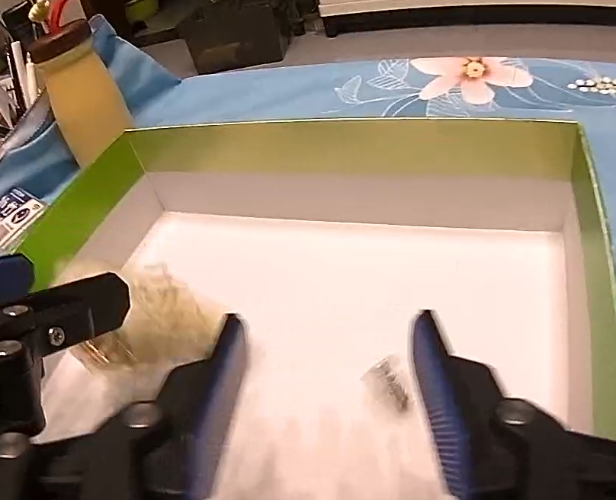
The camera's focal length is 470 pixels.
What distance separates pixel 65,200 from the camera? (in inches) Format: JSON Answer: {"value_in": 9.7}
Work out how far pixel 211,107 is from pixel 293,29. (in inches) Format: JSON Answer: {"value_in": 60.0}
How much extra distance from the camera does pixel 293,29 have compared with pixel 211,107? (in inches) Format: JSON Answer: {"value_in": 52.1}
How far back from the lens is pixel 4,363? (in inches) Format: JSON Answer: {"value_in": 3.0}
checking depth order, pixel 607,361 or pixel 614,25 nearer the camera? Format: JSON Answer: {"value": "pixel 607,361"}
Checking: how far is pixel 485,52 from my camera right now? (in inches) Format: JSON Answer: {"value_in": 54.5}
